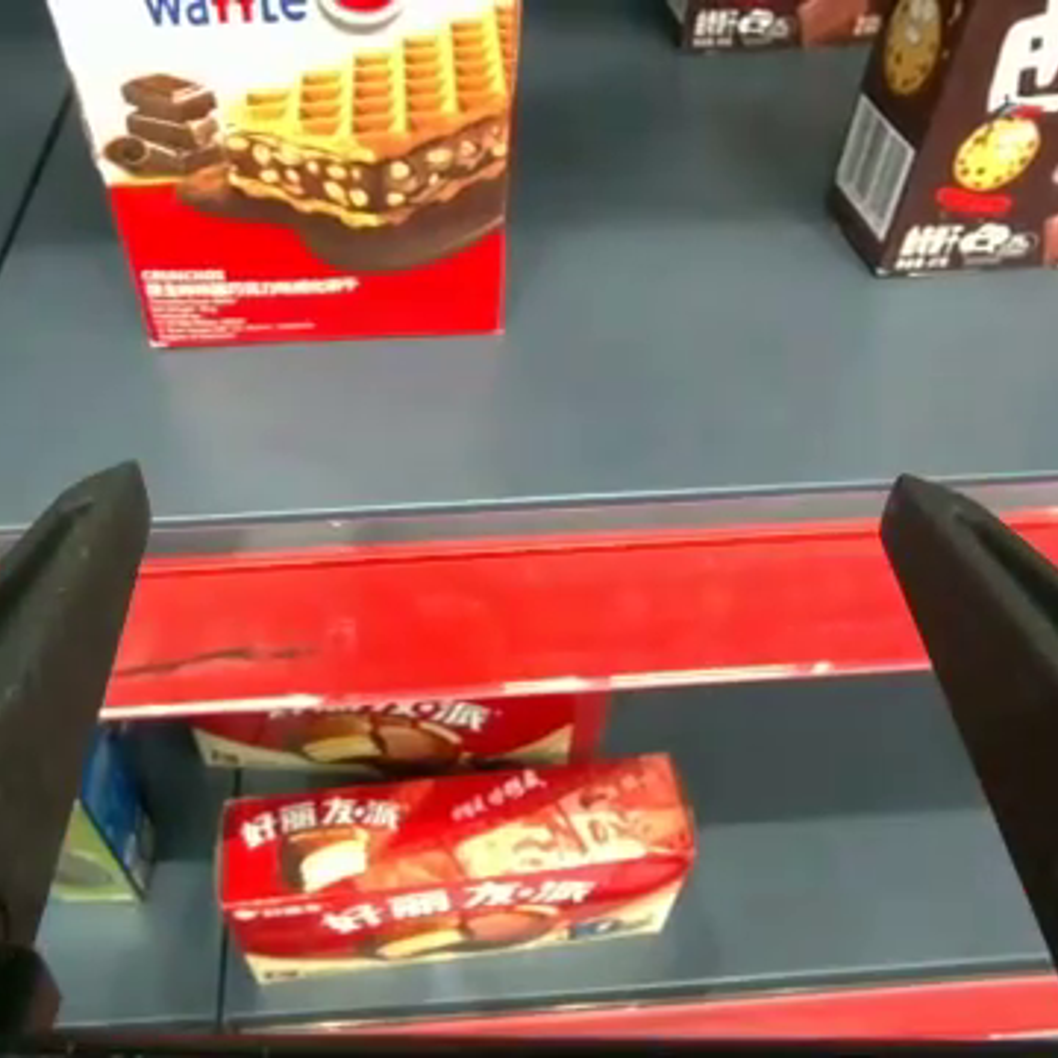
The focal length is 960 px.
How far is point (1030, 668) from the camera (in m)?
0.09
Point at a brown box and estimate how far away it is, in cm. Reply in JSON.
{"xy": [1050, 116], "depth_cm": 25.6}
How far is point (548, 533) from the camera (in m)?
0.23
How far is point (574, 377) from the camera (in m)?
0.27
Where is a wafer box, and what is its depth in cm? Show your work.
Position in the image: (298, 119)
Edge pixels: (101, 173), (506, 173)
Span in the image = 506 - 101 = 405 px
True span ~ 10.0 cm
Distance = focal length * true span / span in the image = 960 * 10.0 / 405 = 23.7 cm
